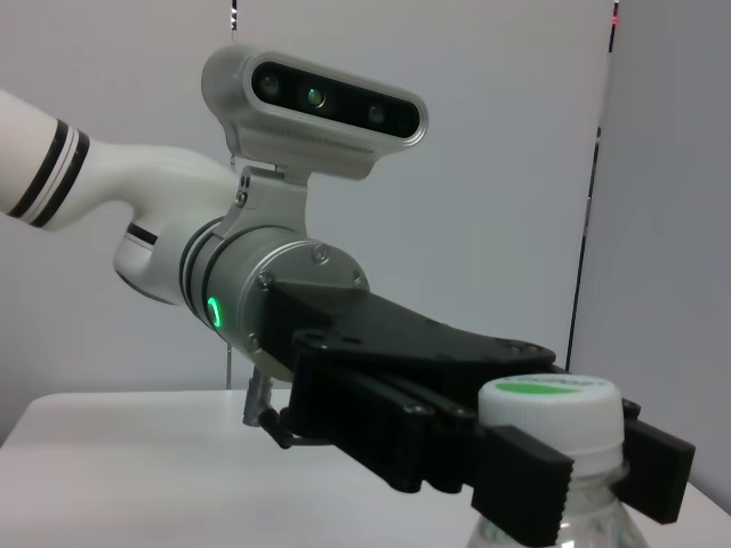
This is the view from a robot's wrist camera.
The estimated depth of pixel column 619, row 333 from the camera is 29 inches.
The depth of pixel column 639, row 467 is 6 inches.
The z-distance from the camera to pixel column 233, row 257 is 11 inches.
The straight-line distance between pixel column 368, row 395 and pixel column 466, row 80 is 24 inches.
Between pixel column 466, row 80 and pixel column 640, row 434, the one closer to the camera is pixel column 640, row 434.
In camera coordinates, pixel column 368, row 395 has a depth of 6 inches.
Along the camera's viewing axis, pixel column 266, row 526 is 20 inches out.
